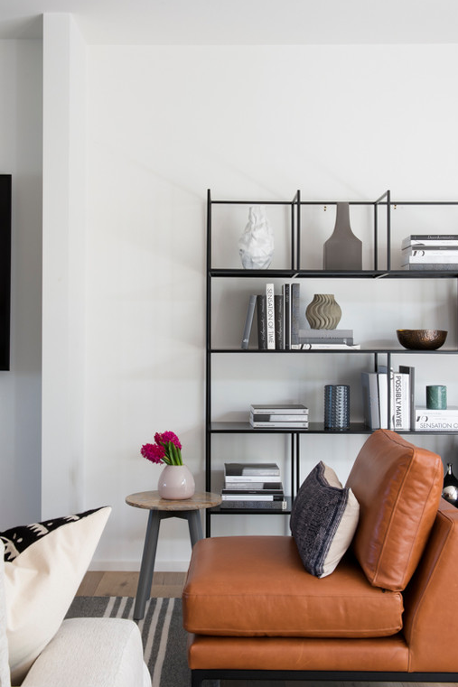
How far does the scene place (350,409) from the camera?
3906 millimetres

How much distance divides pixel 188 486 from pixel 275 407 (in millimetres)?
616

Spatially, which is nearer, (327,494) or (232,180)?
(327,494)

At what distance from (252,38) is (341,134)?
28.0 inches

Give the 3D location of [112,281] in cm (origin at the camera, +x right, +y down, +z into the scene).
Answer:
(-64, -34, 385)

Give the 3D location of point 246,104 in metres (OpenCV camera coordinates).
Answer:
(0.09, -1.32, 3.86)

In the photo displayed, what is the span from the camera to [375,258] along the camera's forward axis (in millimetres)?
3782

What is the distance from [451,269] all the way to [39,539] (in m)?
2.76

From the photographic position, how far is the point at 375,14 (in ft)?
11.5

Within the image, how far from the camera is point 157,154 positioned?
12.6ft

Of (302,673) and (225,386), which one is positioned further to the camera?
(225,386)

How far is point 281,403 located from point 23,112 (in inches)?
83.5

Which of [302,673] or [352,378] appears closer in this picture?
[302,673]

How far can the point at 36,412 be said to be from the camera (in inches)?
151

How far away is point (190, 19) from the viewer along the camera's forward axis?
3.54m

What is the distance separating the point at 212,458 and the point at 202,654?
1.67m

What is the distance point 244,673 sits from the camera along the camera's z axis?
2.24 meters

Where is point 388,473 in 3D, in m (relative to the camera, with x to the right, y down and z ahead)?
(0.51, 0.41, 2.28)

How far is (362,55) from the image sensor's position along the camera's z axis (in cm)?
387

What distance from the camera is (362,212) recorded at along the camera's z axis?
3.88 meters

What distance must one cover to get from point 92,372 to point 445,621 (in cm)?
228
